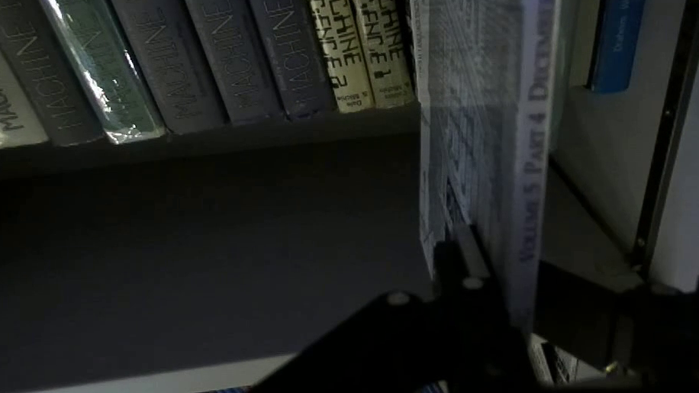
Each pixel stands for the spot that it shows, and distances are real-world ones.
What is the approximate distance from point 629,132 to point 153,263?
380 mm

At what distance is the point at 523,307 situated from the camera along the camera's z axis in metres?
0.117

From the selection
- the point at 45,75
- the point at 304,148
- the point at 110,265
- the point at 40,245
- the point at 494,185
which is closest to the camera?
the point at 494,185

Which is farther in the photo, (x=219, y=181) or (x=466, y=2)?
(x=219, y=181)

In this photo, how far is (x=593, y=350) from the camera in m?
0.125

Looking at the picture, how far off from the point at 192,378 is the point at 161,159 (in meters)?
0.321

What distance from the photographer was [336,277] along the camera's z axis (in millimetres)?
397

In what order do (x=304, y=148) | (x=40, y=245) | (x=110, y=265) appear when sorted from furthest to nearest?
(x=304, y=148), (x=40, y=245), (x=110, y=265)

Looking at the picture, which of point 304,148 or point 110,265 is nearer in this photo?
point 110,265

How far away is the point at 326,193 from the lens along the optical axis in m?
0.501

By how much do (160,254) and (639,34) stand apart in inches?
15.68

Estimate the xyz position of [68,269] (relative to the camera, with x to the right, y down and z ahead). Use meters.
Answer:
(-0.228, 0.060, 0.448)

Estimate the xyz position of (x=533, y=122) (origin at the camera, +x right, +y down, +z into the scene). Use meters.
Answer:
(0.036, -0.014, 0.099)

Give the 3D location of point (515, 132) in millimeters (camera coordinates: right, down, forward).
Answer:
(33, -13, 101)

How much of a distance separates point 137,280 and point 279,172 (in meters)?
0.180

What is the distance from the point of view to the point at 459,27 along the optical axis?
14.7 centimetres

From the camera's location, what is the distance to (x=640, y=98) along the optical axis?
1.095 ft

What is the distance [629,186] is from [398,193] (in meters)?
0.199

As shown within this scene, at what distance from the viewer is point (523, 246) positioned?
111 mm

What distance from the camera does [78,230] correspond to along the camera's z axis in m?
0.498

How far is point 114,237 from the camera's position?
1.584ft

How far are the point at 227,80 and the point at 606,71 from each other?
264 mm
